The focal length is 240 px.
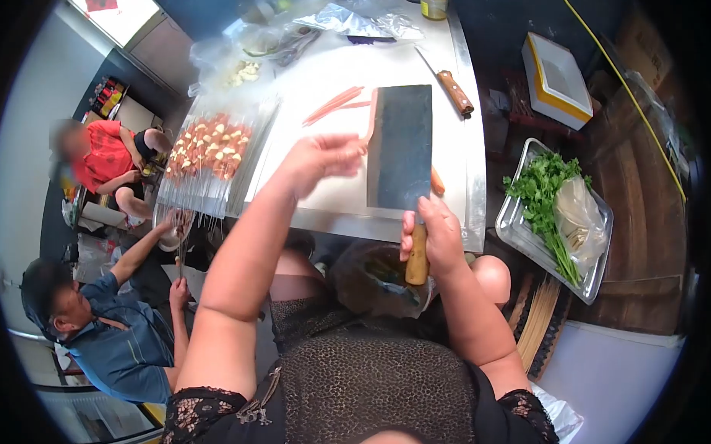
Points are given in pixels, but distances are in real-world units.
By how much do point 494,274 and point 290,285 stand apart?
401mm

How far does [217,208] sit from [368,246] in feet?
1.350

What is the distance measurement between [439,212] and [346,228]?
7.23 inches

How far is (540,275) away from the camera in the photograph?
53.0 cm

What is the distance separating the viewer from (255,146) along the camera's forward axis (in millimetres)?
478

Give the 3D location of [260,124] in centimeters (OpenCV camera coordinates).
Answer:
(-22.3, -22.9, 48.6)

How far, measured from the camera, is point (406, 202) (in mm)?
322

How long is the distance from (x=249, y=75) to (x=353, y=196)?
1.732ft

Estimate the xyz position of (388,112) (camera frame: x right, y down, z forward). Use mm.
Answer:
(50, -163, 321)

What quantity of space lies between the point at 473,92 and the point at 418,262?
0.379 m

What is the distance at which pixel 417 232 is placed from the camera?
1.003 ft

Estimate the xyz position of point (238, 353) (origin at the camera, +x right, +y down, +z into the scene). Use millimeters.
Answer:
(-140, 162, 227)

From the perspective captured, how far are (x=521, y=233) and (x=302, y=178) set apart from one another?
561 millimetres

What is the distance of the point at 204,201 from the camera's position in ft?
1.556

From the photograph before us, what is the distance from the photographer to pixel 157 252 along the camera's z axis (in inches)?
27.66

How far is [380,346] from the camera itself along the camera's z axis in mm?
274

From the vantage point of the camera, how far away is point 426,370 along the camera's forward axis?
0.233 m

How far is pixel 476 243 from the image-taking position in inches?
13.70
